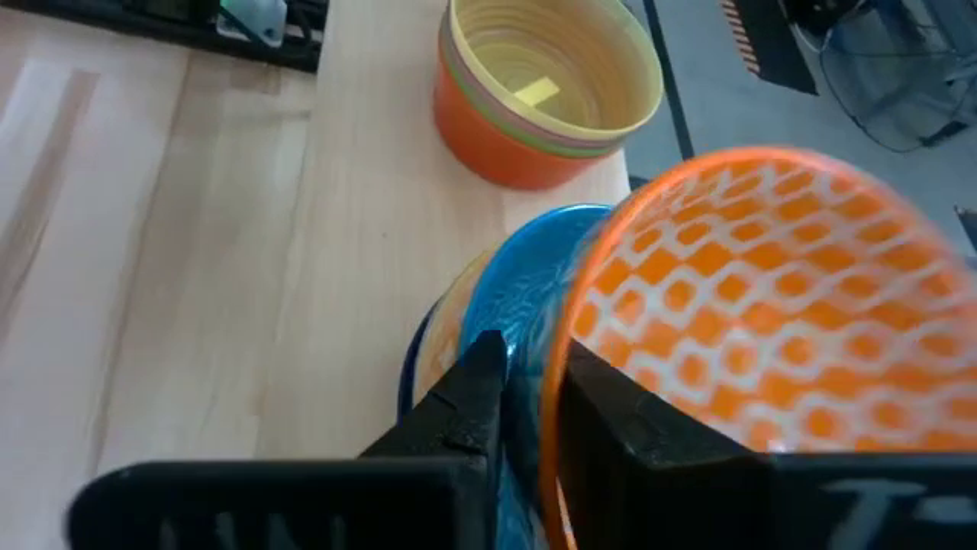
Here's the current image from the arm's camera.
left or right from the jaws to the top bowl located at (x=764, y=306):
right
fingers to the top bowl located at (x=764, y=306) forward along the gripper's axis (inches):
1.5
